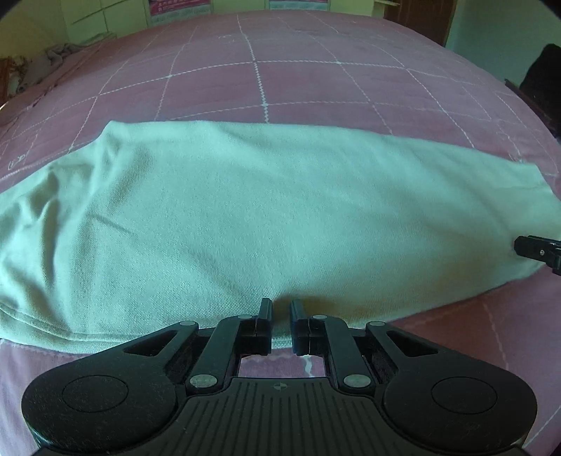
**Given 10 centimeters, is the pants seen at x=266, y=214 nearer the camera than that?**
No.

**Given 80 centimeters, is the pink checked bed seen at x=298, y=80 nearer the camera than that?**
Yes.

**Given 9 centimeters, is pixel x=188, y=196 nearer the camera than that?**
No.

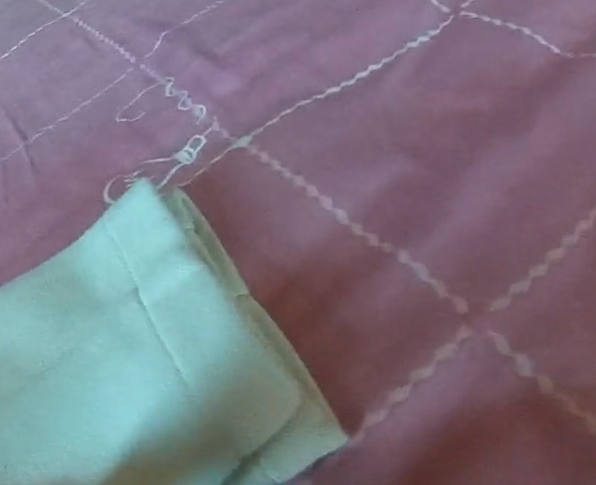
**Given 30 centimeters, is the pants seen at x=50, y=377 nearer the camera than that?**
Yes.

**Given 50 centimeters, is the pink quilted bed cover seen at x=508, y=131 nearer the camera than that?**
Yes.

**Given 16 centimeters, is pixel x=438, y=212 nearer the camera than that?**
No.

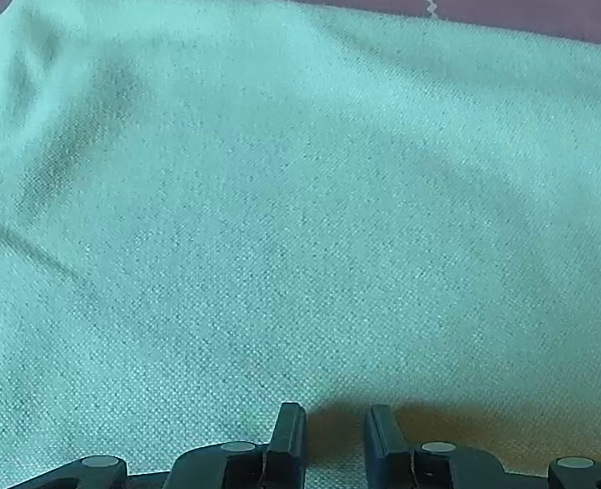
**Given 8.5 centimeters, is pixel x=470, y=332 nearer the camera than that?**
No.

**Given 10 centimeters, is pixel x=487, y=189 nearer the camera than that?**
No.

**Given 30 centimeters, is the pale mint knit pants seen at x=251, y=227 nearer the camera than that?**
Yes.

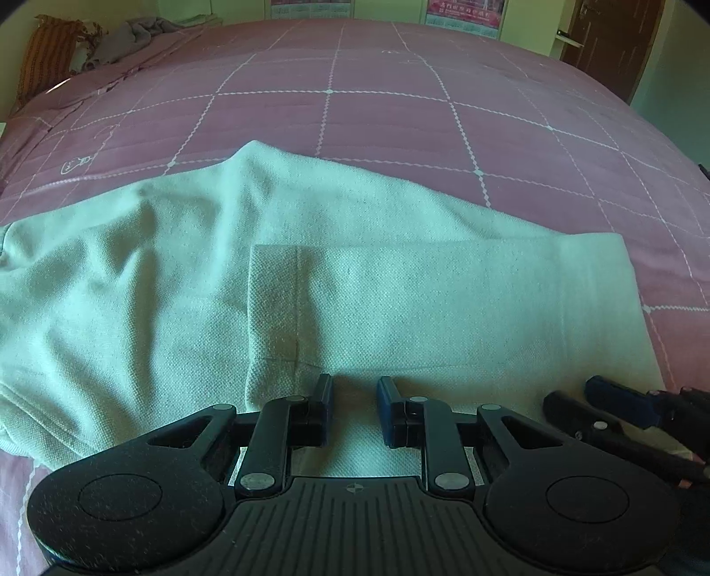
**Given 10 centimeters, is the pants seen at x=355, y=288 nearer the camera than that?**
No.

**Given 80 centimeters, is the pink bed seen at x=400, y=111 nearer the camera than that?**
Yes.

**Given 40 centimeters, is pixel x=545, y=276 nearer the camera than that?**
Yes.

